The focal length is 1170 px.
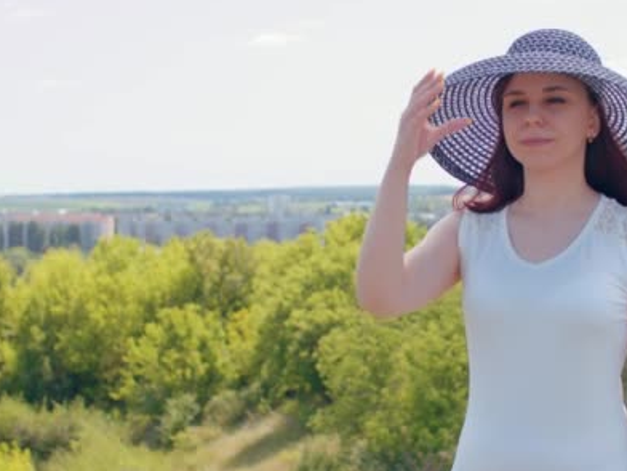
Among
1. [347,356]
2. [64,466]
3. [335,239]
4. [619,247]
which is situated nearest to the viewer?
[619,247]

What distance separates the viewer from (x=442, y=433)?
18083 millimetres

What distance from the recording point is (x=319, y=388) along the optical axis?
34434 millimetres

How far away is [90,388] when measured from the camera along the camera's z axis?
4253cm

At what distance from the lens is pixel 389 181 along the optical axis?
2.28 meters

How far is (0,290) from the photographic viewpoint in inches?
1812

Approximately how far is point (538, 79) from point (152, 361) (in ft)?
120

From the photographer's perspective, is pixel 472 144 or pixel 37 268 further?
pixel 37 268

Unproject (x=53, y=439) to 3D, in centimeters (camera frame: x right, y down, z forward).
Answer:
(-785, 617, 3589)

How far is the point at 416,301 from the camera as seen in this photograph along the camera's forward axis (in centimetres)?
235

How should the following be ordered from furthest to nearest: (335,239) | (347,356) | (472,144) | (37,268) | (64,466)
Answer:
(37,268), (335,239), (64,466), (347,356), (472,144)

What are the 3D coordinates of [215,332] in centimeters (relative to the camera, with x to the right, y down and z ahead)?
(-333, 329, 4001)

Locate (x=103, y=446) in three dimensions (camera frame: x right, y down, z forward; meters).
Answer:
(-4.88, 4.88, 27.47)

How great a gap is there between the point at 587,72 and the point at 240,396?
36553 millimetres

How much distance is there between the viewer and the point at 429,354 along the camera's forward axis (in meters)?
18.4

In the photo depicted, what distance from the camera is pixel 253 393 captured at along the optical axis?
1492 inches

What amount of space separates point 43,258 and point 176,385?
45.8ft

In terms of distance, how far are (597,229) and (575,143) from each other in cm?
19

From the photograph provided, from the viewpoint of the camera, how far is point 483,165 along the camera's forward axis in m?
2.57

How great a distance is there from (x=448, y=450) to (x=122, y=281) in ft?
87.6

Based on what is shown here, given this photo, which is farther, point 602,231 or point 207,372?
point 207,372

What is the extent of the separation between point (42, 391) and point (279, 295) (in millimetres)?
11569

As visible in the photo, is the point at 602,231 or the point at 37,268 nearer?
the point at 602,231
